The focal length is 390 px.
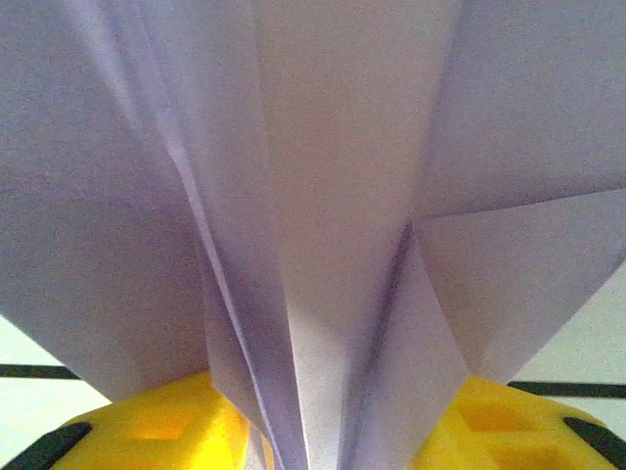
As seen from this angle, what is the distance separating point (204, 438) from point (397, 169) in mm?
61

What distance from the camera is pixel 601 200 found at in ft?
0.260

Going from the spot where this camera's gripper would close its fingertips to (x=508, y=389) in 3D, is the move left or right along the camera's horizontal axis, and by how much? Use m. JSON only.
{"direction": "right", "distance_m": 0.035}

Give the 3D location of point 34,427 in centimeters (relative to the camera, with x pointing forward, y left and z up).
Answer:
(10.7, 7.7, -5.2)

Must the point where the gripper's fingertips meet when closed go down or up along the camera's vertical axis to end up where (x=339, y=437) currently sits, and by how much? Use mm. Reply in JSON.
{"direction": "down", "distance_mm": 17}

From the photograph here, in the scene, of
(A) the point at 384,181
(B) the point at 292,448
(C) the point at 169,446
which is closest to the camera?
(C) the point at 169,446

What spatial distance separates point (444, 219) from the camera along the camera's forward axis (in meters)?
0.082

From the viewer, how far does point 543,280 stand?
0.084 metres

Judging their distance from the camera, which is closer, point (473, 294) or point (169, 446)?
point (169, 446)

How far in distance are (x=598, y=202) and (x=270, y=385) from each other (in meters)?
0.084

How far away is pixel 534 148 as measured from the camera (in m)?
0.078

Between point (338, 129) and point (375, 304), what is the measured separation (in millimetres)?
39

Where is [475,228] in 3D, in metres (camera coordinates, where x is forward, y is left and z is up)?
(0.082, -0.035, 0.002)

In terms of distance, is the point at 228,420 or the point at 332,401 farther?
the point at 332,401

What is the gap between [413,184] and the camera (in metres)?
0.080

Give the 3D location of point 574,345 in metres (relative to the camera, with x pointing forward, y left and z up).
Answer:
(0.089, -0.061, -0.025)

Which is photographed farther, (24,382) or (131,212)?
(24,382)

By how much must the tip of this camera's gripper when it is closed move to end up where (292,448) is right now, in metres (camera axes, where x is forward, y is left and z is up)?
(0.009, 0.007, -0.021)

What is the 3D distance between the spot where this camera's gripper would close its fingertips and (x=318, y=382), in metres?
0.002

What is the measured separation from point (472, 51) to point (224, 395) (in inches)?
3.23

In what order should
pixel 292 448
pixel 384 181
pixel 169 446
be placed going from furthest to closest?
pixel 292 448 → pixel 384 181 → pixel 169 446

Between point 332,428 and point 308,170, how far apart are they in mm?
66

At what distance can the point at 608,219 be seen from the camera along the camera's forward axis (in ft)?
0.263

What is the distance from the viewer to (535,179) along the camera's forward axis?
7.9 centimetres

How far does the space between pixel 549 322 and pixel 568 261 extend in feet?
0.048

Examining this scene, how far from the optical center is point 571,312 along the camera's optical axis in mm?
86

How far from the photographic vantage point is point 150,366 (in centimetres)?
8.4
